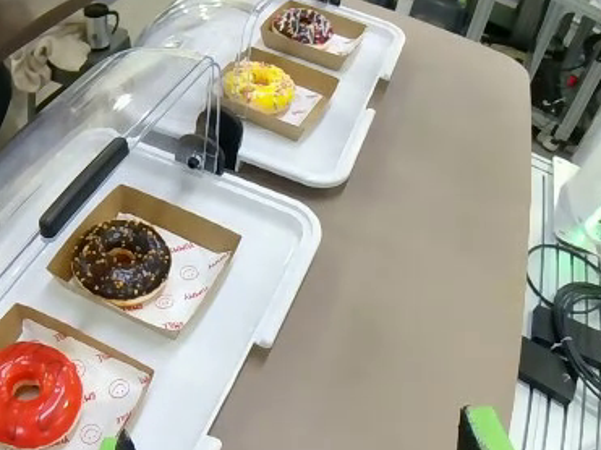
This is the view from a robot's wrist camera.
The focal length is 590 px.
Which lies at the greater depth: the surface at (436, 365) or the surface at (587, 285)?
The surface at (587, 285).

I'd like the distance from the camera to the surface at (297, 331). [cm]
Roughly 54.9 cm.

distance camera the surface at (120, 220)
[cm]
Roughly 55.3 cm.

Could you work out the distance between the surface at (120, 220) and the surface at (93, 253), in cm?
Roughly 5.4 cm.

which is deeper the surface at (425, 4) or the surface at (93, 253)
The surface at (425, 4).

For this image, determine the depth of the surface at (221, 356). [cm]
Roughly 50.4 cm.

